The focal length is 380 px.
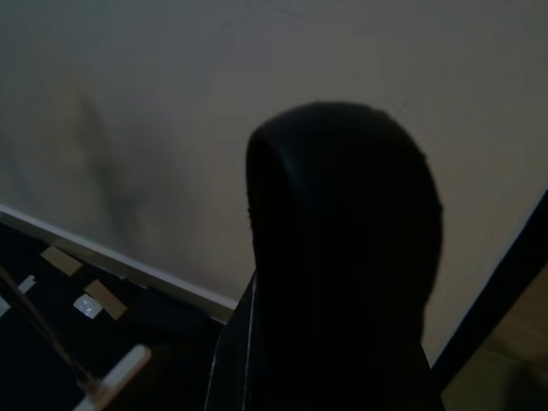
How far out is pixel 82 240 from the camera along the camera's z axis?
77.1 cm

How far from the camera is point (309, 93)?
1.043 feet

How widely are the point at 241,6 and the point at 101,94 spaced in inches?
9.24

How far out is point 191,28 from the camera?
0.330 metres

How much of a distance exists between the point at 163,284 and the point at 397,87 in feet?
1.849

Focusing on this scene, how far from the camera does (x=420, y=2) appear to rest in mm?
239

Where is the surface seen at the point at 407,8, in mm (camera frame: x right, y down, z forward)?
(88, -129, 244)

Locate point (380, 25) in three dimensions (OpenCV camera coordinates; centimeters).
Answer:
(7.4, -12.5, 25.9)

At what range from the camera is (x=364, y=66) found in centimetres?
28.3

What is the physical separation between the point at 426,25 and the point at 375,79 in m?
0.051

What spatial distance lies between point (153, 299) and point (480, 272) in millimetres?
578

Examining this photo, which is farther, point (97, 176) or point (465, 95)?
point (97, 176)

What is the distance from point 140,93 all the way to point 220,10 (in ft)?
0.506

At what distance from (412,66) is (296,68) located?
9.2 cm

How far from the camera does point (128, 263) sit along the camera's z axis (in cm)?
72.5

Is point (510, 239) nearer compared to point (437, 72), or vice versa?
point (437, 72)

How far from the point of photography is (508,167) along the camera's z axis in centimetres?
28.1

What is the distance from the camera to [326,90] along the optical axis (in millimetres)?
309

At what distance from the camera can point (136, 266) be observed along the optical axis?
71.6 centimetres

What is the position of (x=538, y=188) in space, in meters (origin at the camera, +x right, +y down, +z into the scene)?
(0.196, -0.013, 0.279)

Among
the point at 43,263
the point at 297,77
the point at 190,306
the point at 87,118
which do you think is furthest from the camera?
the point at 43,263

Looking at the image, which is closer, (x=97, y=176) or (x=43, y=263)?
(x=97, y=176)

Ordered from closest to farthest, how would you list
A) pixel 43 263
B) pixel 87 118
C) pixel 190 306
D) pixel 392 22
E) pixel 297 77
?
pixel 392 22 < pixel 297 77 < pixel 87 118 < pixel 190 306 < pixel 43 263
